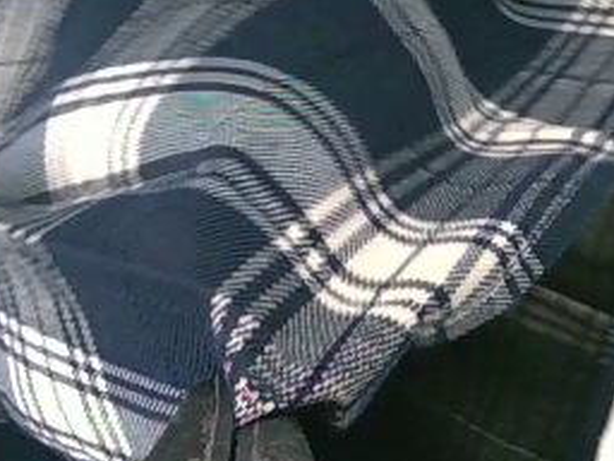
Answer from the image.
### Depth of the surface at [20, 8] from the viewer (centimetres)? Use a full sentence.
The depth of the surface at [20, 8] is 28.5 cm.

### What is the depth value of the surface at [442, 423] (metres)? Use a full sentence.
Relative to the camera, the surface at [442, 423] sits at a depth of 0.260 m.

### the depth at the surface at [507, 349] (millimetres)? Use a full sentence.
From where the picture was taken, the surface at [507, 349] is about 266 mm away.

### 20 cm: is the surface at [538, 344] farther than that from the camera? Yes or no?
Yes

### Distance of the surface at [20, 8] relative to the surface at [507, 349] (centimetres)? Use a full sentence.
A string stretched from the surface at [507, 349] to the surface at [20, 8] would measure 17.6 cm.

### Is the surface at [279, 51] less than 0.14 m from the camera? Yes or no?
No

